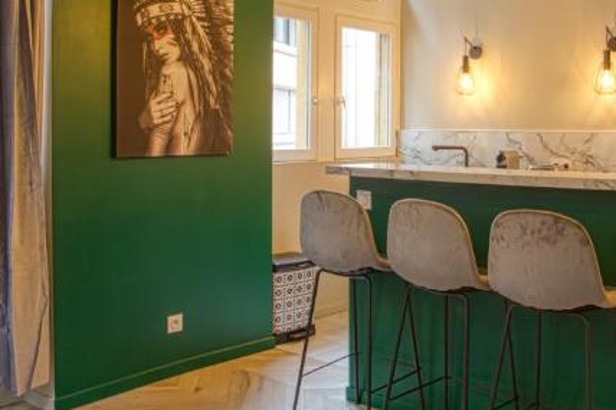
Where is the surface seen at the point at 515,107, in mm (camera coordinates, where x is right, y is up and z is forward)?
(1623, 760, 5798)

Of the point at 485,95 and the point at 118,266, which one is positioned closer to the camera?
the point at 118,266

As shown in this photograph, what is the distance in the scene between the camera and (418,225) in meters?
2.89

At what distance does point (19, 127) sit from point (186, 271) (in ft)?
3.90

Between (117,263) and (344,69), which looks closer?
(117,263)

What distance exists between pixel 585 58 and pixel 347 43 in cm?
187

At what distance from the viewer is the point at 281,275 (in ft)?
16.0

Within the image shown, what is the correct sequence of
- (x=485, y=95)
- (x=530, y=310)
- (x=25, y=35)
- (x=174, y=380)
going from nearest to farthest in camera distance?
1. (x=530, y=310)
2. (x=25, y=35)
3. (x=174, y=380)
4. (x=485, y=95)

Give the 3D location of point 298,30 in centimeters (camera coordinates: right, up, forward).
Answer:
(-6, 129, 564)

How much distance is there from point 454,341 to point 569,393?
1.84ft

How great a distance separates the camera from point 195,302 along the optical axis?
4.36 meters

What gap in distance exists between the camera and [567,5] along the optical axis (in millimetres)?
5401

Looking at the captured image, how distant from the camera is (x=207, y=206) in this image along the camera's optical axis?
437 cm

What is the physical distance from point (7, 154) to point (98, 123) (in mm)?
444

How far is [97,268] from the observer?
393 centimetres

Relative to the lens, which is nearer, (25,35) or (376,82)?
(25,35)

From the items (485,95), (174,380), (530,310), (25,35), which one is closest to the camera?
(530,310)

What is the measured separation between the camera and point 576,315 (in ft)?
9.33

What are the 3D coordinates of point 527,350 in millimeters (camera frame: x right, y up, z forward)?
(909, -595, 3149)

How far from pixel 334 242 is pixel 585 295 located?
1.12 metres

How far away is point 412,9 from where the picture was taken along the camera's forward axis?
6.35m

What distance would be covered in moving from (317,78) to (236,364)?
7.38ft

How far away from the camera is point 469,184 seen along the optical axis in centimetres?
324
